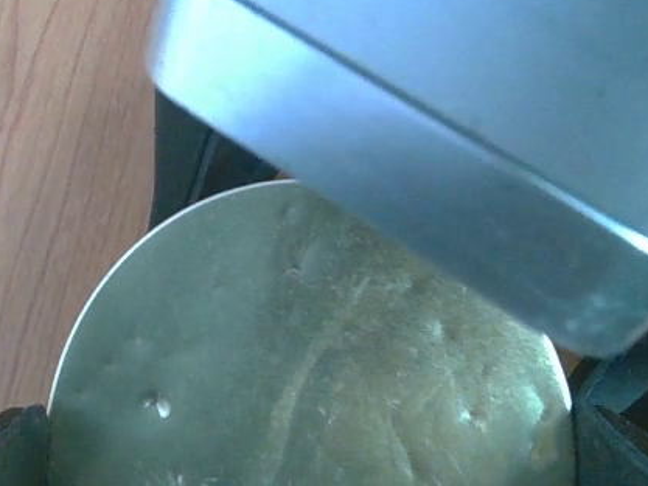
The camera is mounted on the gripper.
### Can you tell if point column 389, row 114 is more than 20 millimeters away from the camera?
yes

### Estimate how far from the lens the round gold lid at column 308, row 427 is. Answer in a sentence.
Measured from the camera, the round gold lid at column 308, row 427 is 94 millimeters away.

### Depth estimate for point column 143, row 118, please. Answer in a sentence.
The distance between the lens and point column 143, row 118 is 173 millimeters.

